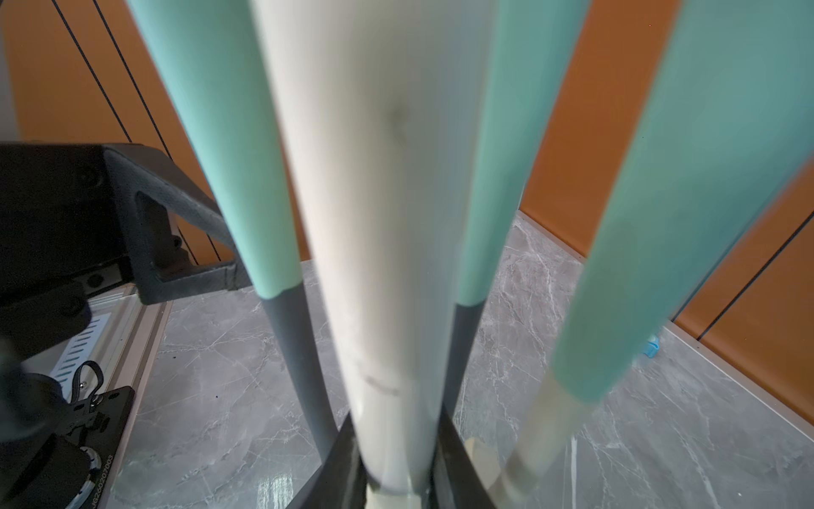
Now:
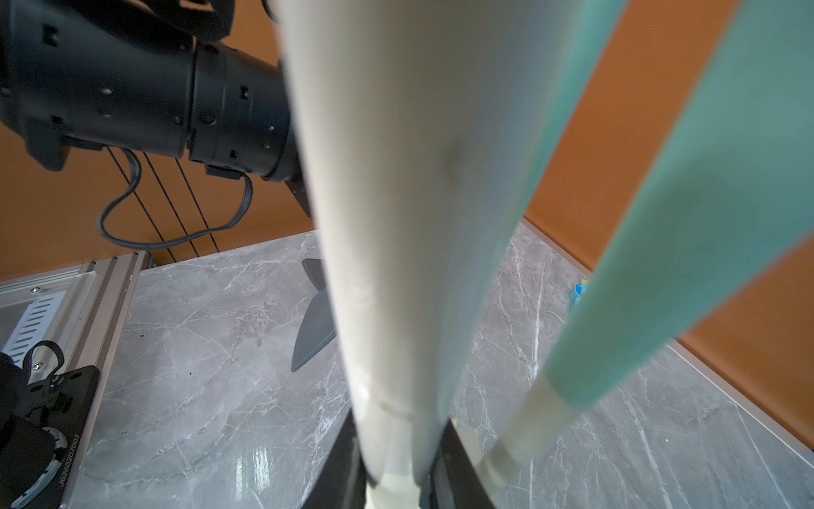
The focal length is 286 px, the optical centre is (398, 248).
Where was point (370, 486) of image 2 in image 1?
moved
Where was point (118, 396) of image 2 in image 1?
[150, 417]
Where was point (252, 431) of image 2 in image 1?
[274, 460]
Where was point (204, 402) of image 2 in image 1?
[229, 427]
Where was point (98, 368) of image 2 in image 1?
[134, 389]
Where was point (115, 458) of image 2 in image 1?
[143, 481]
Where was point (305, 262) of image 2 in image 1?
hidden
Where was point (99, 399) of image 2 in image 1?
[133, 420]
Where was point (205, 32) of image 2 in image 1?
moved
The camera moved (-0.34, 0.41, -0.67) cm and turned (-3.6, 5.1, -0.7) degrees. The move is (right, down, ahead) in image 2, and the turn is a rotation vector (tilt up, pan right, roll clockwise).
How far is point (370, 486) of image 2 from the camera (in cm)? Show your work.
Same point in image 1: it moved, so can't triangulate
Estimated depth ≈ 7.2 cm
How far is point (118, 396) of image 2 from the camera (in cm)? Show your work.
Same point in image 1: (150, 417)
Lens distortion: small, but non-square pixels can throw off triangulation
Estimated depth ≈ 32.9 cm
